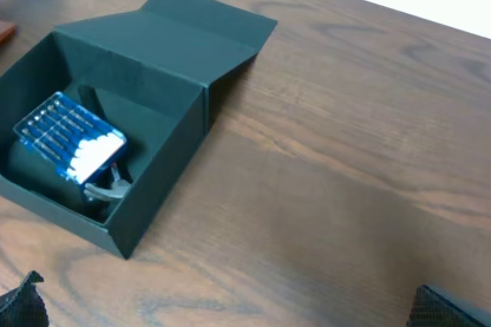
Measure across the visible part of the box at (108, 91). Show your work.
True size ≈ 21.6 cm
Edges: (36, 46), (198, 147)
Apparent size = √((198 - 36)² + (147 - 46)²) = 191 px
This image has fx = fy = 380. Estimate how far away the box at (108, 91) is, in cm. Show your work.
Depth = focal length × true size / apparent size = 380 × 21.6 / 191 = 43.0 cm
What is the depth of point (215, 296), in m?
0.368
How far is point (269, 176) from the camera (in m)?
0.440
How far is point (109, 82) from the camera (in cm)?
46.9
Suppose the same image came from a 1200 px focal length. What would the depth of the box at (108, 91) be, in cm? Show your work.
Depth = focal length × true size / apparent size = 1200 × 21.6 / 191 = 135.7 cm
